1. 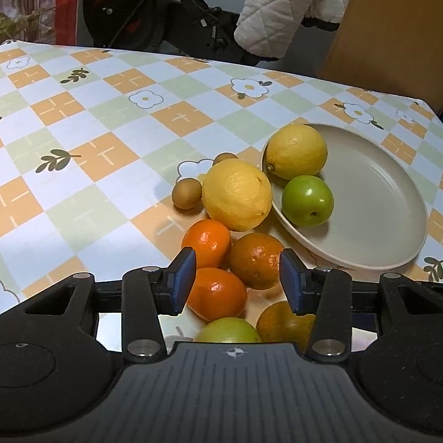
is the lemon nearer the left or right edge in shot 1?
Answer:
right
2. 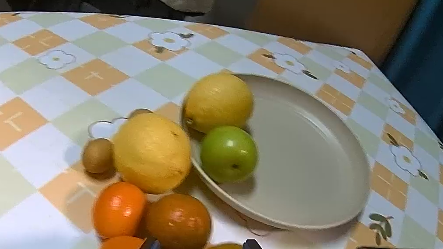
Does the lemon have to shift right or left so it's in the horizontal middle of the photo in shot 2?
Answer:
right
